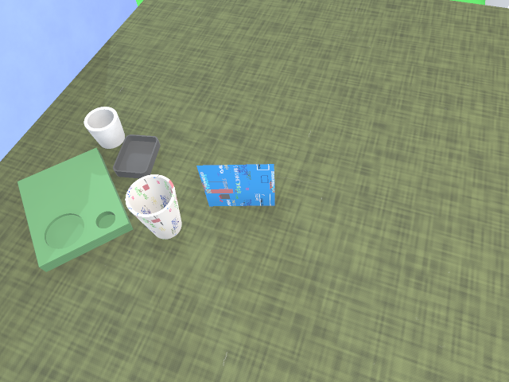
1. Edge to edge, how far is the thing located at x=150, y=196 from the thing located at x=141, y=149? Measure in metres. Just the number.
0.063
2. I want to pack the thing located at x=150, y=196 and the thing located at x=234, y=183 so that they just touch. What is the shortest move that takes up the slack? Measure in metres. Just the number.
0.031
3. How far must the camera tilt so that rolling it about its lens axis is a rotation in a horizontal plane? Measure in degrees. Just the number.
33
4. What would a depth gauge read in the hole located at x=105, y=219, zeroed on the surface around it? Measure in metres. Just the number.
0.009
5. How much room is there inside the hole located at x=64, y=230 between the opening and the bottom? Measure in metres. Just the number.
0.004
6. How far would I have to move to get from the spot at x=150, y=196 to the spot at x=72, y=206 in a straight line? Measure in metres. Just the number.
0.112
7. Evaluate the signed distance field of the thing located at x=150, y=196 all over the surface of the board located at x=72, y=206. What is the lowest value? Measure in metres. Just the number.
0.022
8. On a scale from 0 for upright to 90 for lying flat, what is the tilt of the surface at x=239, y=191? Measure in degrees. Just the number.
0
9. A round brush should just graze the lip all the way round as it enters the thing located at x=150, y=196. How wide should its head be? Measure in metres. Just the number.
0.049
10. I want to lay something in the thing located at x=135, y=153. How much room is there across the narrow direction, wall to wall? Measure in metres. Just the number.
0.045
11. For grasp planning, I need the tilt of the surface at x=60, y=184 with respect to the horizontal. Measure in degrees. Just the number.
0
